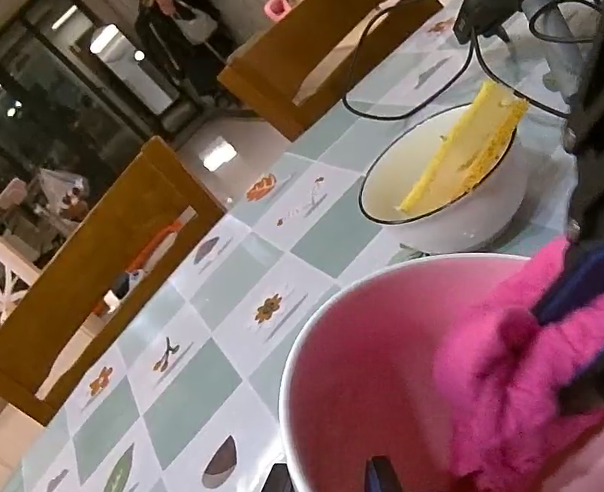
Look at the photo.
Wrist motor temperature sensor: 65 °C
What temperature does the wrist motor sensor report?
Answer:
65 °C
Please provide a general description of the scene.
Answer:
A table with a green-and-white checked surface holds a white bowl with a dark rim, in which a yellow, sponge-like piece rests. In the foreground, a fluffy pink cloth is at a larger container with a pink interior, beside dark gripper parts. Wooden chairs stand around the table, and dark glass panels are visible in the background.
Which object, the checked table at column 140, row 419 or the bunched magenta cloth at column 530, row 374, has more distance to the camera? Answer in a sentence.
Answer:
The checked table is further away.
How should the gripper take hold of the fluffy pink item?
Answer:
Pinch a fold firmly and lift slowly.
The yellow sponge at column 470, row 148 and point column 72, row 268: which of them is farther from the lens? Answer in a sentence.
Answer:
Point column 72, row 268, it's more distant.
